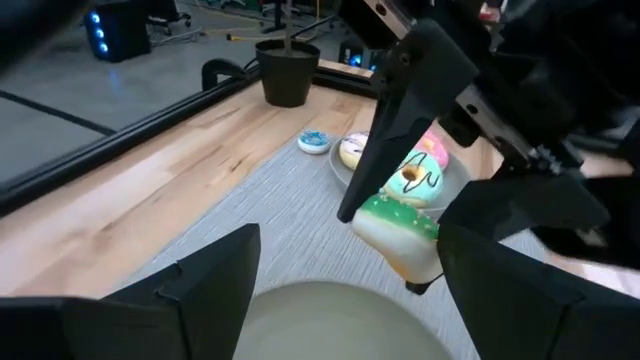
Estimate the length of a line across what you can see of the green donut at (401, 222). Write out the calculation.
Actual span ~ 2.1 cm
Opposite edges: (384, 256), (426, 216)
Span in the image = sqrt((426 - 384)**2 + (256 - 216)**2) = 58 px
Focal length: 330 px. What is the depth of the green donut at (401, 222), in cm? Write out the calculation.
Depth = focal length * actual span / span in the image = 330 * 2.1 / 58 = 11.9 cm
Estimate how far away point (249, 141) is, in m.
0.503
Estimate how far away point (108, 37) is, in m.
2.822
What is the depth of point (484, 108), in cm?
14.5
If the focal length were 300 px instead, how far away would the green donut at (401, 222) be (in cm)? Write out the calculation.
Depth = focal length * actual span / span in the image = 300 * 2.1 / 58 = 10.9 cm
